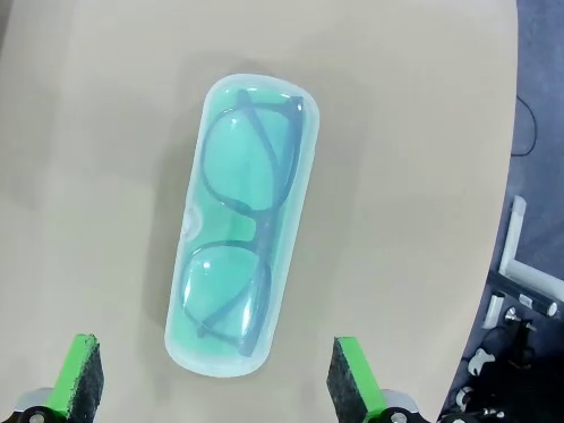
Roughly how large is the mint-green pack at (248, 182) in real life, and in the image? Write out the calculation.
True size ≈ 17.2 cm
Opposite edges: (212, 376), (268, 77)
Size in pixels = sqrt((268 - 212)^2 + (376 - 77)^2) = 304 px
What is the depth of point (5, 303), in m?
0.23
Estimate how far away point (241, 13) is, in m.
0.21
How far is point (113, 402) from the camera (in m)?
0.26
